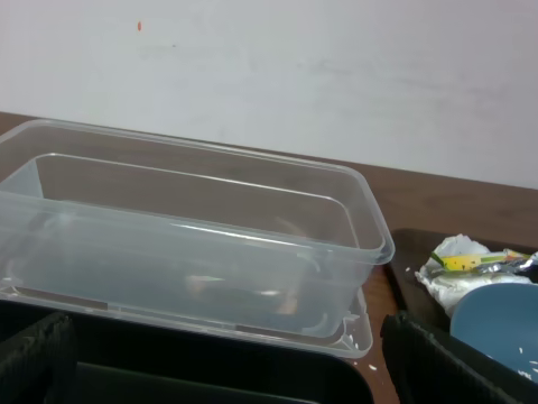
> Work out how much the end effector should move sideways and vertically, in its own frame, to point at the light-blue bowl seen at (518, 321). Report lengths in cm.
You'd move 24.7 cm to the right and 15.2 cm down.
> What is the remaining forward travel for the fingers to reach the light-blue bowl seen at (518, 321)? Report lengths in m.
0.160 m ahead.
